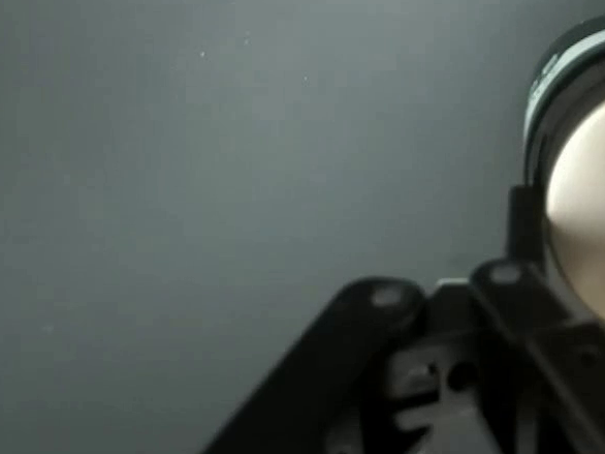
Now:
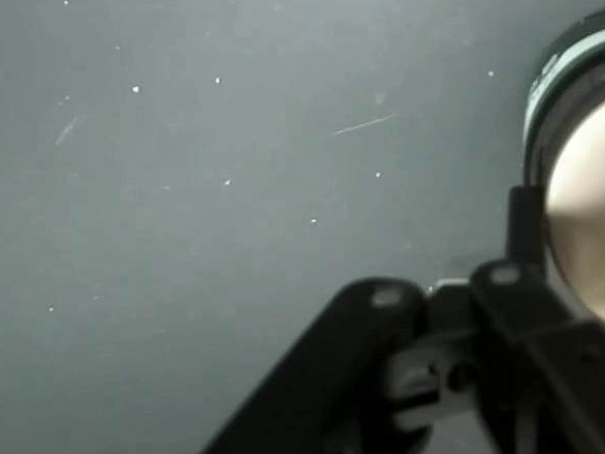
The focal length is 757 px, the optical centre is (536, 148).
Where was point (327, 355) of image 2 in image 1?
on the gripper
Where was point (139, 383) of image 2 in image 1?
[275, 135]
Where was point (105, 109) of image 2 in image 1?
out of view
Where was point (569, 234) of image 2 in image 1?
moved
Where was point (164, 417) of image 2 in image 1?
[294, 173]
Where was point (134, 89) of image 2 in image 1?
out of view
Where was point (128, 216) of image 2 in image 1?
out of view
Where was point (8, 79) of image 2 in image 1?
out of view
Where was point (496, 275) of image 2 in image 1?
on the gripper
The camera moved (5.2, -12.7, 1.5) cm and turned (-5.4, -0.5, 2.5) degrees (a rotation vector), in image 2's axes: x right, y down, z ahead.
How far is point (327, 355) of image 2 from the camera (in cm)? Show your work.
In image 1: it moves with the camera, so can't triangulate
Depth ≈ 10.1 cm
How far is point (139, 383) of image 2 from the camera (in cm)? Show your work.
In image 1: (275, 135)
Lens distortion: small
With the camera's turn undone = (275, 135) rotated by (5.4, 0.5, -2.5) degrees = (279, 75)
Disparity in y = 75 − 383 = -308 px
Pixels from centre = 75 − 148 = -73 px
Depth = (focal length × move down − pixels from centre × move ahead) ÷ disparity = (757 × (-12.7) − (-73) × 1.5) ÷ (-308) = (-9613.9 − (-109.5)) ÷ (-308) = -9504.4 ÷ (-308) = 30.9 cm
